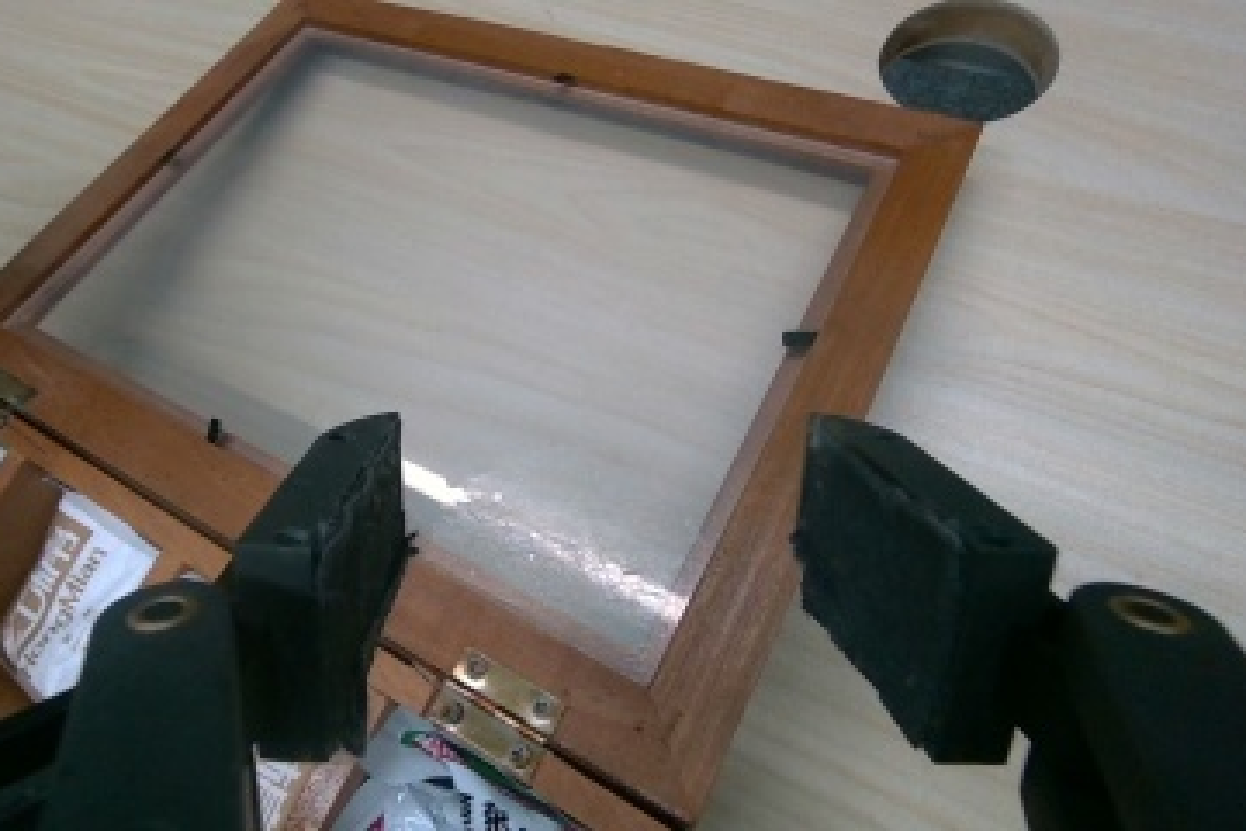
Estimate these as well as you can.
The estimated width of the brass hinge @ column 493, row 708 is 2.2 cm.
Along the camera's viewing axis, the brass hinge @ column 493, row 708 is 14.9 cm out.
